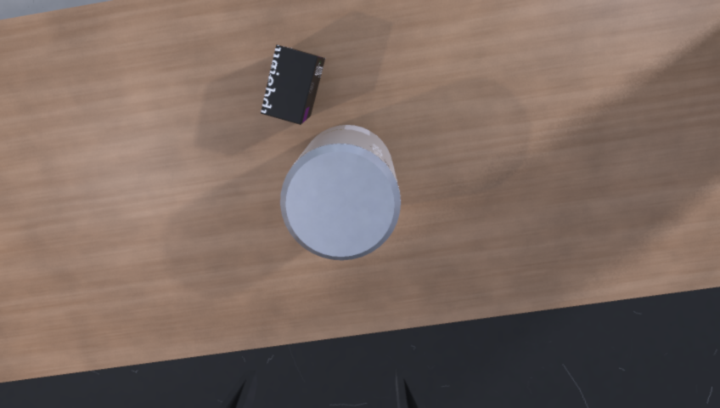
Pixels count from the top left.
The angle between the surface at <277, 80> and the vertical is 90 degrees.
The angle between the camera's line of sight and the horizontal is 75 degrees.
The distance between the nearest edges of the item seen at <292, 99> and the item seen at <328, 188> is 0.015 metres.
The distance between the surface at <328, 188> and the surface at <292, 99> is 0.073 metres.
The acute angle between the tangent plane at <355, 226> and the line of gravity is 90 degrees.
